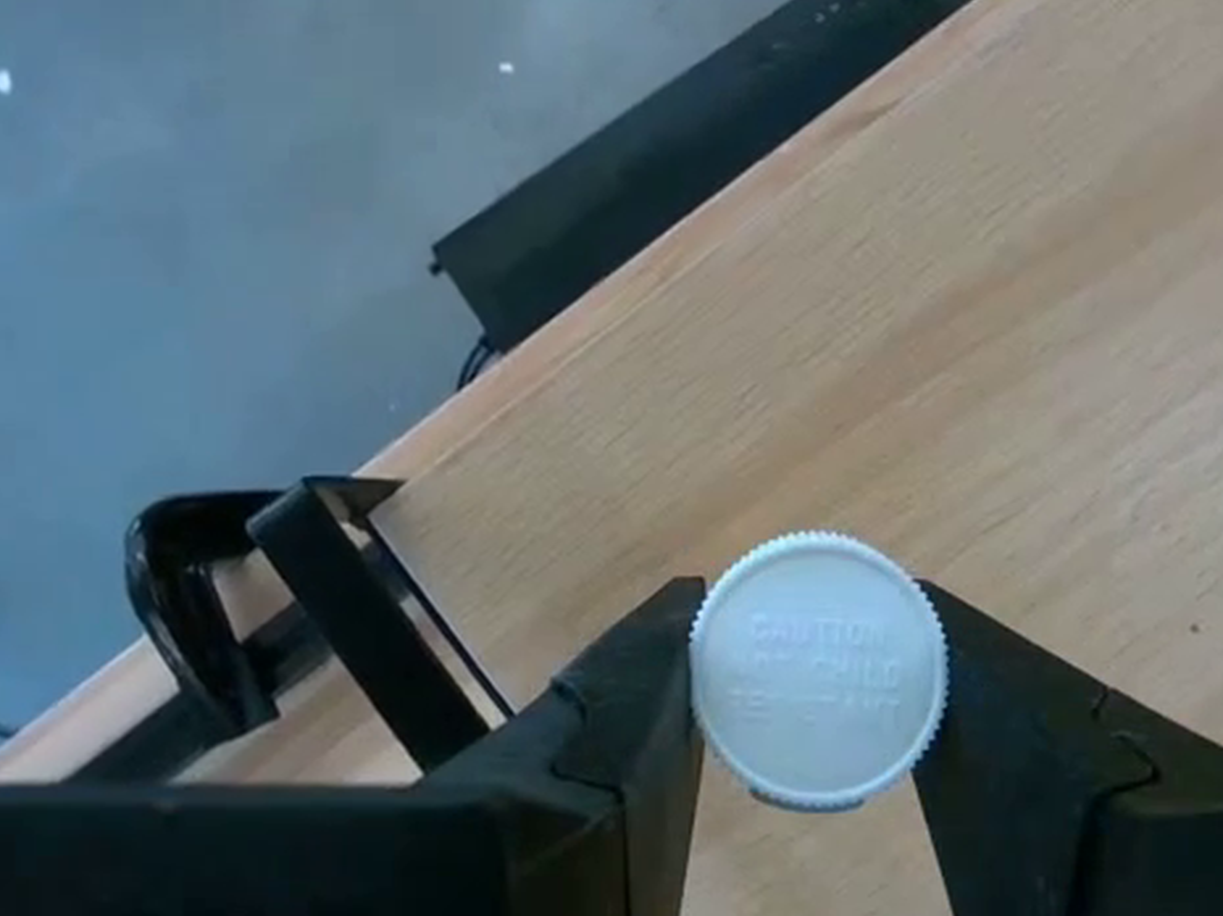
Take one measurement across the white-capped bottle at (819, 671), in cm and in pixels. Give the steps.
Real span ≈ 2.8 cm
Opposite edges: (819, 530), (819, 812)
Span in the image = 812 - 530 = 282 px
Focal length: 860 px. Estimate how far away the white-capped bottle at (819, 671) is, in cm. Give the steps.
Distance from the camera = focal length × real span / span in the image = 860 × 2.8 / 282 = 8.5 cm
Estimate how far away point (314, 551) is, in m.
0.122
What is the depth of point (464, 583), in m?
0.151
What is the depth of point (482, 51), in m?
1.127
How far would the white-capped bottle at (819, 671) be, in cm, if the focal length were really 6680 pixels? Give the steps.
Distance from the camera = focal length × real span / span in the image = 6680 × 2.8 / 282 = 66.3 cm
